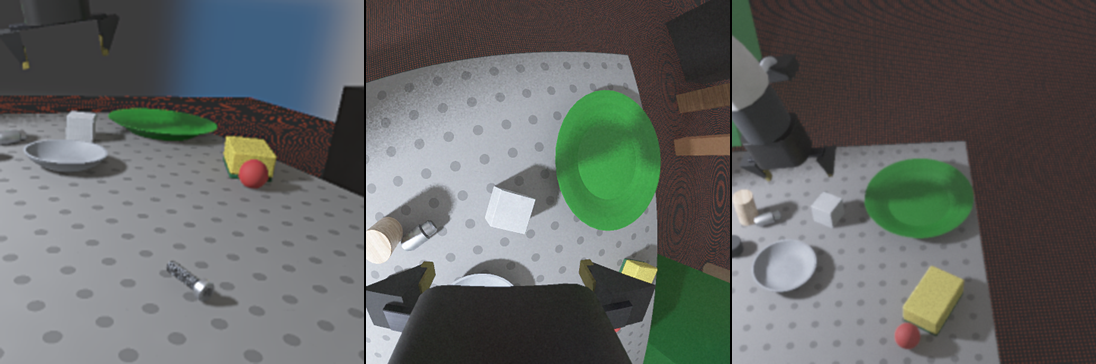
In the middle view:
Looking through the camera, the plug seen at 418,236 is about 20 centimetres away.
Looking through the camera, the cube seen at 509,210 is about 22 centimetres away.
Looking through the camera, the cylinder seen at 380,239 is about 16 centimetres away.
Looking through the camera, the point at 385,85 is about 19 centimetres away.
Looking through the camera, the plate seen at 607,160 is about 31 centimetres away.
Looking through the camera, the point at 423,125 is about 22 centimetres away.
